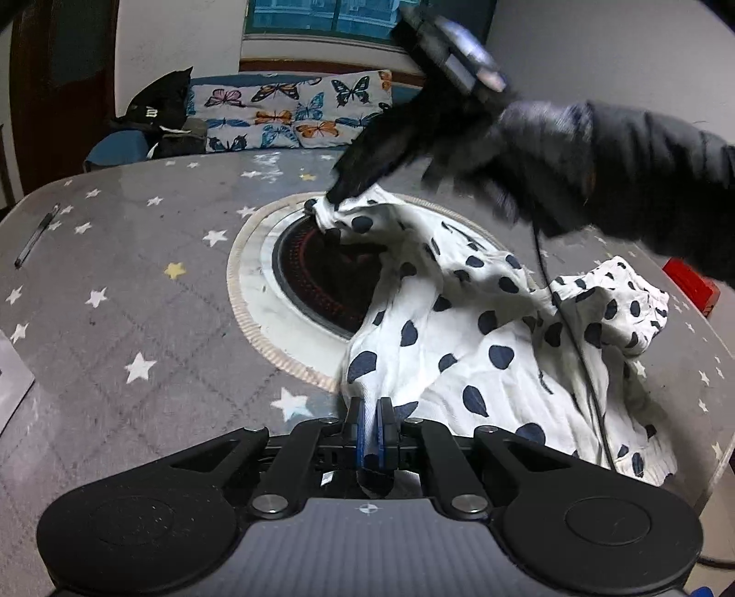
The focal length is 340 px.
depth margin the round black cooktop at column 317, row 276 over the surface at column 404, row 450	0.197 m
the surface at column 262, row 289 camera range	0.270 m
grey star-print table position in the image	column 138, row 285
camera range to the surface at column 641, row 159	0.151 m
